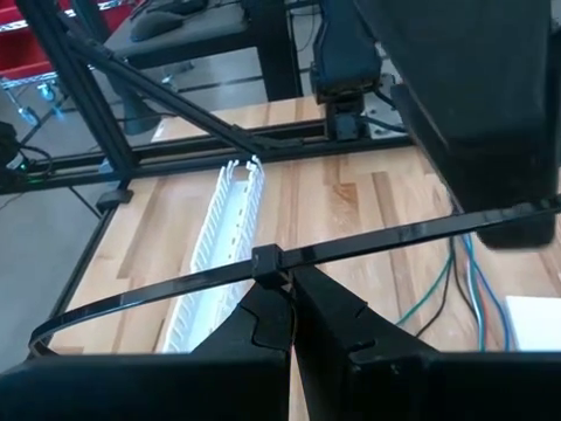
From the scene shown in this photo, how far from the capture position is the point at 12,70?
244.3cm

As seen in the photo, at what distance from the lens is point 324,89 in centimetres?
49.0

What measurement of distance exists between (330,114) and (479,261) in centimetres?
27.3

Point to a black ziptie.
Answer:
(354,248)

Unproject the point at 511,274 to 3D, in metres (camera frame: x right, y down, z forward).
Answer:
(0.227, 0.063, 0.386)

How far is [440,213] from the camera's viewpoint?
45.9cm

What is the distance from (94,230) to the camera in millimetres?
545

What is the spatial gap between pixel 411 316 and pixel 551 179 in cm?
31.4

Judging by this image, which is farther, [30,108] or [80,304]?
[30,108]

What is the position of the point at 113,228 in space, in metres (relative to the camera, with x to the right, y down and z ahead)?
(-0.245, 0.026, 0.543)

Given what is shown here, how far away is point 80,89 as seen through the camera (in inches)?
19.95

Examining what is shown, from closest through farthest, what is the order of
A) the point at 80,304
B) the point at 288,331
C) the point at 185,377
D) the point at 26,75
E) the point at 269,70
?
the point at 185,377
the point at 288,331
the point at 80,304
the point at 269,70
the point at 26,75

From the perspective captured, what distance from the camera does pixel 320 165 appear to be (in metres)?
0.564

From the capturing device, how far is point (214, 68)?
2871mm

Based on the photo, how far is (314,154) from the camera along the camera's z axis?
0.577 m

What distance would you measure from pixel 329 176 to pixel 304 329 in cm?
46.8

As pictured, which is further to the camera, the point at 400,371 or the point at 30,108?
the point at 30,108

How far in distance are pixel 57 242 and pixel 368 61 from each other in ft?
5.937
